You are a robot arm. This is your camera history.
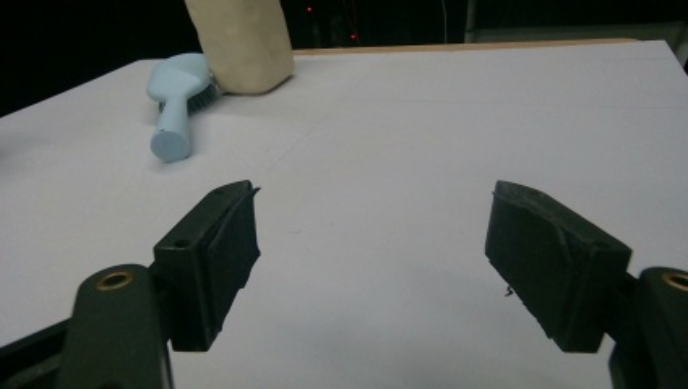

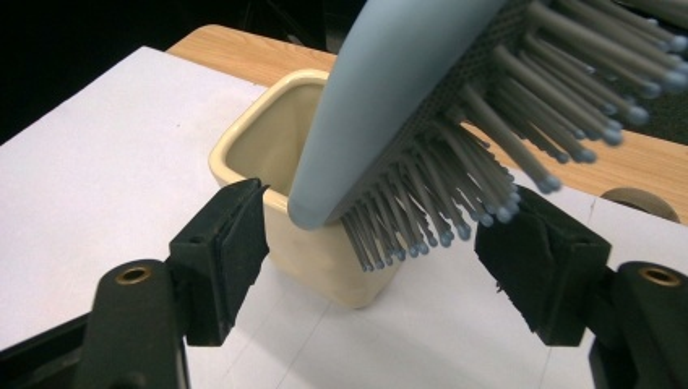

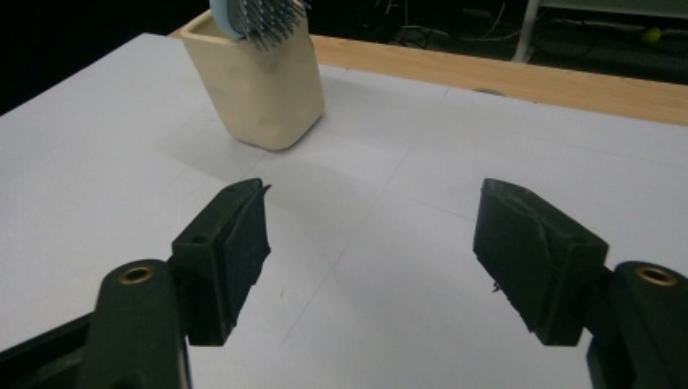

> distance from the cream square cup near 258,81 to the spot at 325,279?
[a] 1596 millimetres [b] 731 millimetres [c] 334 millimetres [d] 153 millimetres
d
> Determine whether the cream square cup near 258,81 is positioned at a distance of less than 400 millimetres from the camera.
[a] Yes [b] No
a
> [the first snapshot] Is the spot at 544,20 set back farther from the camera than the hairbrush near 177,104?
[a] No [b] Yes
b
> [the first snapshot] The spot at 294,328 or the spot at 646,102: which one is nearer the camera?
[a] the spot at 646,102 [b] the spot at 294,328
b
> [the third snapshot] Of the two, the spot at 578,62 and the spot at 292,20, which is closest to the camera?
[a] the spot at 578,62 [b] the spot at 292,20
b
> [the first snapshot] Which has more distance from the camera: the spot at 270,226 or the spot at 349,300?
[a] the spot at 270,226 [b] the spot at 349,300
a
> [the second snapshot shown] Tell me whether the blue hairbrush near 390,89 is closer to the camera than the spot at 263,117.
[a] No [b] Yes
b
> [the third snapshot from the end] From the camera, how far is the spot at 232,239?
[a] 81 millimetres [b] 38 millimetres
a
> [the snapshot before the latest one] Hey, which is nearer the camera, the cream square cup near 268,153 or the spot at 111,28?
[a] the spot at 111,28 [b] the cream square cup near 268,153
b
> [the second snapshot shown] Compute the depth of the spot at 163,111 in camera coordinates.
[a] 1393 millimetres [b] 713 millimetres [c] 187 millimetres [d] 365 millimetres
d
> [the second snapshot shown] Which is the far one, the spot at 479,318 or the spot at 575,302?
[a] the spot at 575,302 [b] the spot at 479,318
b
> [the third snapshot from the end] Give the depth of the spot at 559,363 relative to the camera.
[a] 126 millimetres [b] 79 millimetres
a
